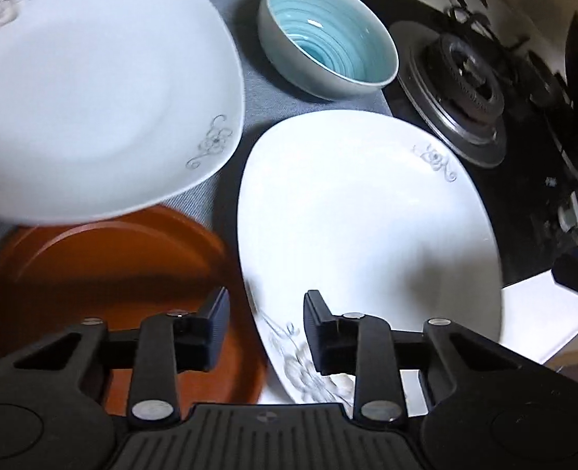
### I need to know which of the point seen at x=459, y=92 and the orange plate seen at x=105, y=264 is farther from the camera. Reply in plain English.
As for the point seen at x=459, y=92 and the orange plate seen at x=105, y=264, the farther away is the point seen at x=459, y=92.

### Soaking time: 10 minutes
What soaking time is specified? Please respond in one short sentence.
The specified soaking time is 10 minutes.

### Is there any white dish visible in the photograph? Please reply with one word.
Yes

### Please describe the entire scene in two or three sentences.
Two white dishes with faint floral decoration lie on a grey surface, alongside an orange-brown dish and a bowl with a turquoise interior. A dark stove with metal supports is visible at the upper right. The black fingers of a gripper extend into the view from the bottom edge.

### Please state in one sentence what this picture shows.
The picture shows several dishes on a grey surface beside a stove, with a black gripper in the foreground.

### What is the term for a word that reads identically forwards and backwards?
A palindrome

